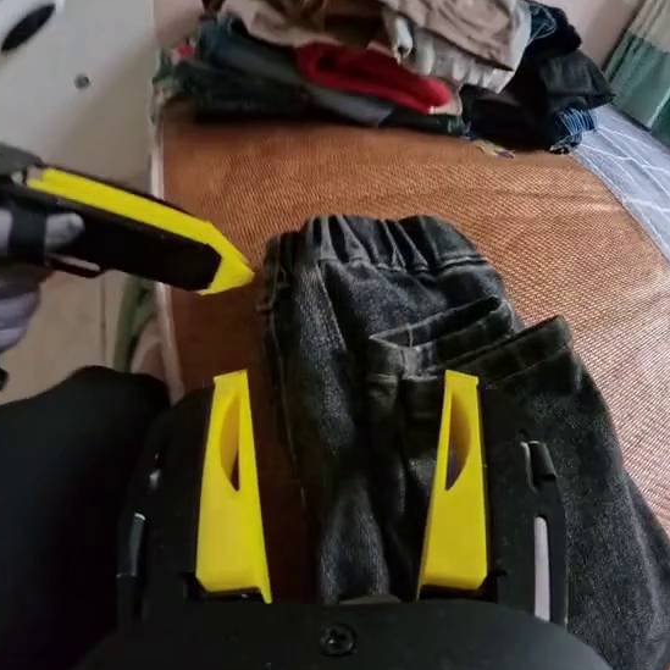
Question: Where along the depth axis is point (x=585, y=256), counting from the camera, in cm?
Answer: 36.8 cm.

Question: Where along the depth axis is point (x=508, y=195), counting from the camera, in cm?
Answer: 40.5 cm.

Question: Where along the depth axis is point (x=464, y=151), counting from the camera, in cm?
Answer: 44.6 cm.

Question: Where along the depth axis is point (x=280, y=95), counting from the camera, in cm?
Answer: 38.2 cm.

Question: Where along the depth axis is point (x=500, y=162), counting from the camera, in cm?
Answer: 45.1 cm.

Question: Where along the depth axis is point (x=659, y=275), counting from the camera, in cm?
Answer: 38.8 cm.

